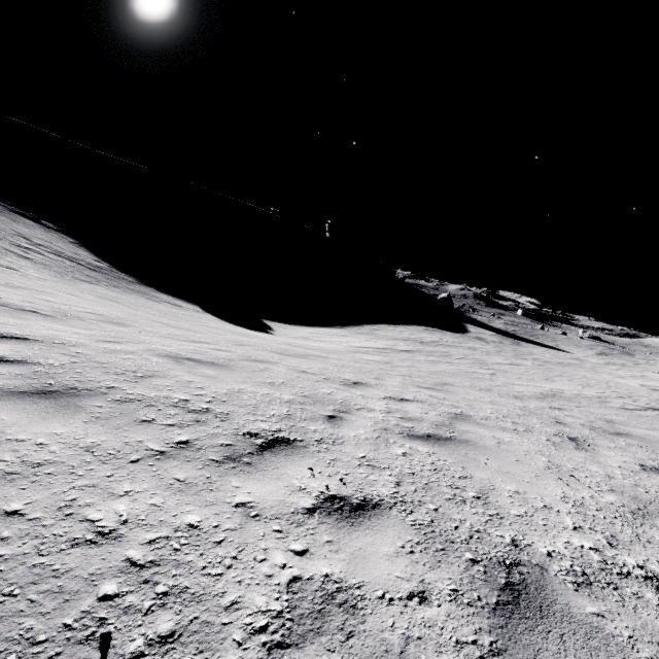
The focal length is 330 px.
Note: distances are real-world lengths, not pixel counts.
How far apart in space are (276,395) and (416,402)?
121 inches

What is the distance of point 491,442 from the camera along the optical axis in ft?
15.9

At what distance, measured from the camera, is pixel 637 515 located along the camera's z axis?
3.50m

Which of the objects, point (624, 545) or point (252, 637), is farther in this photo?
point (624, 545)

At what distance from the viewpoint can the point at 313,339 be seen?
24.1 meters

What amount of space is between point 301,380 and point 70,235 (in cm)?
3659

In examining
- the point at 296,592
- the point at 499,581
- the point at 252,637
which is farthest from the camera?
the point at 499,581

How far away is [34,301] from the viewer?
8.21m

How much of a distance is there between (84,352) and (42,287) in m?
9.20

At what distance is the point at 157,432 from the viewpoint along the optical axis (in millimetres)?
2916

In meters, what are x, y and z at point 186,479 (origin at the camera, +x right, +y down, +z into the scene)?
(-1.02, 1.08, 2.37)

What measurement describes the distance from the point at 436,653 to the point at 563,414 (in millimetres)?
8881

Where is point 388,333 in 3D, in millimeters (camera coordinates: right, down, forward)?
(6424, 391, 35750)

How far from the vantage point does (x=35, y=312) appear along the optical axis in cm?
691

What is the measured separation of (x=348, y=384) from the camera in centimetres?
685

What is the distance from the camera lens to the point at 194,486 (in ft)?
7.57

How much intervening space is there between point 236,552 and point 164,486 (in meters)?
0.74

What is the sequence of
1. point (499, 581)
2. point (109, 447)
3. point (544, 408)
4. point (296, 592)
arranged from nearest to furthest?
point (296, 592) < point (499, 581) < point (109, 447) < point (544, 408)

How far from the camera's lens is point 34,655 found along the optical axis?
1178 millimetres

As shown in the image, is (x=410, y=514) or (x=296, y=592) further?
(x=410, y=514)

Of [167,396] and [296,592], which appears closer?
[296,592]

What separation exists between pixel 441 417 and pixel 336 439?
2.71m

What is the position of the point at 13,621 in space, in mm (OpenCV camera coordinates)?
(-1208, 1118, 1262)
